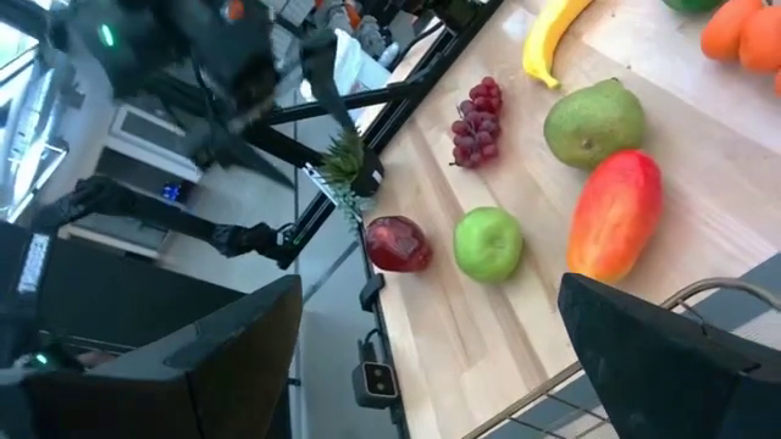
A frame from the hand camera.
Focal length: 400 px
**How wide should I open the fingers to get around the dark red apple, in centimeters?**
8.1cm

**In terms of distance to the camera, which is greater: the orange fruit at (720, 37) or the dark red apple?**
The dark red apple

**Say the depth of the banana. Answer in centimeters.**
47.1cm

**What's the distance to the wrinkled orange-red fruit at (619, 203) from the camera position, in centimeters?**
29.4cm

